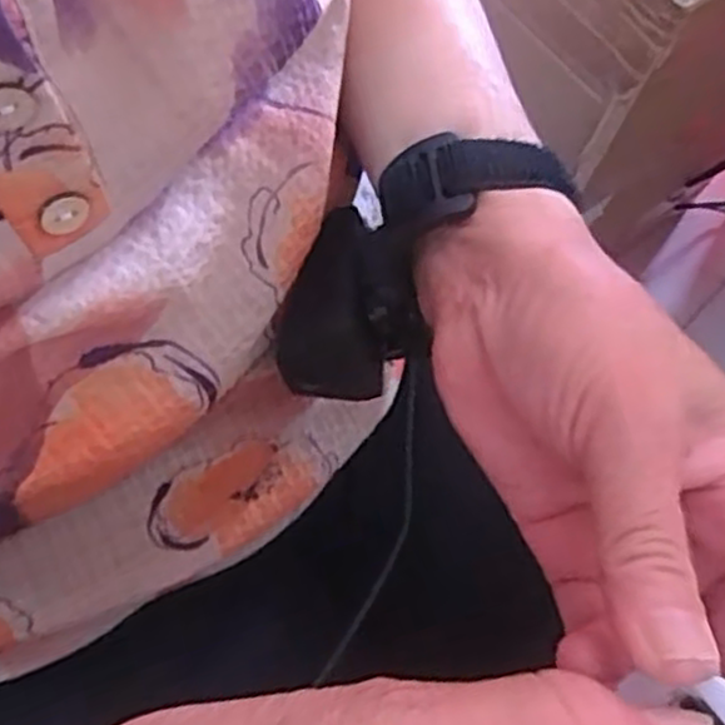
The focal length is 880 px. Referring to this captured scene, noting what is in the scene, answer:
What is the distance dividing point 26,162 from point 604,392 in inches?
5.78

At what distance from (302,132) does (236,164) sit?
0.025 m

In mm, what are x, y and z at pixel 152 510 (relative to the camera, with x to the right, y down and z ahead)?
(-72, 49, 306)

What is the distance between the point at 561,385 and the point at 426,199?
0.077m

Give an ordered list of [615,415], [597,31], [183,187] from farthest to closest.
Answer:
[597,31], [183,187], [615,415]

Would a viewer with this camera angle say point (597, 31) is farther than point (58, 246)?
Yes

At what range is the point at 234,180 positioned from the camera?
0.870 feet

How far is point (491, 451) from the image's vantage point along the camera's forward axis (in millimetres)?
240

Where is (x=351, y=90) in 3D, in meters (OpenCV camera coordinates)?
(-0.004, -0.093, 0.291)

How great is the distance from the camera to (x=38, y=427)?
0.252 metres

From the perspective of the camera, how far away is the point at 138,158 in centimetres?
23.4

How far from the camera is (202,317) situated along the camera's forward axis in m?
0.269

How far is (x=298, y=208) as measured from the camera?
0.890 ft

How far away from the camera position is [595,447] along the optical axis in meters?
0.201

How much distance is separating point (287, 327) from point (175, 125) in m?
0.078

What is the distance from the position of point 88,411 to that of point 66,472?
0.018m

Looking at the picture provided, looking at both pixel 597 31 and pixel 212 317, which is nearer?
pixel 212 317

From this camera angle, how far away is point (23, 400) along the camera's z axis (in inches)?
9.76

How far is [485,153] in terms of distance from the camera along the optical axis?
10.14 inches

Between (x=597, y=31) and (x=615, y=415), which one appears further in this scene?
(x=597, y=31)

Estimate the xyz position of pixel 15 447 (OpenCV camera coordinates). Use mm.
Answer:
(-97, 23, 249)

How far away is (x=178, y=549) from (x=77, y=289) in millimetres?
122

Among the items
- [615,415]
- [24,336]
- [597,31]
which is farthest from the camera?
[597,31]
